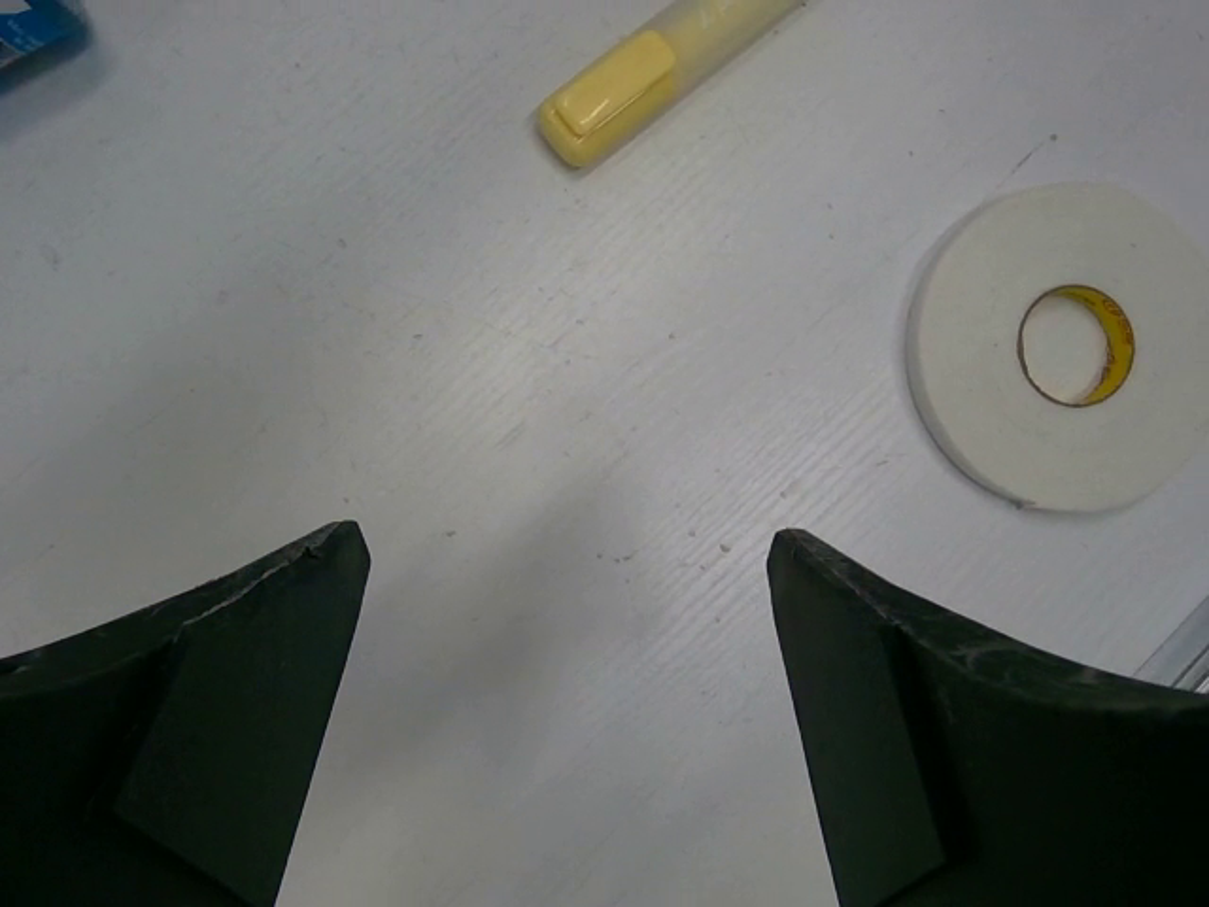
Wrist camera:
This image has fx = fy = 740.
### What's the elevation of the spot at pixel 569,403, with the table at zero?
Its height is 0.0 centimeters.

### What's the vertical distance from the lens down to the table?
It's 24.1 centimeters up.

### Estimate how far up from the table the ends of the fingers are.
The tips are 9.1 centimeters up.

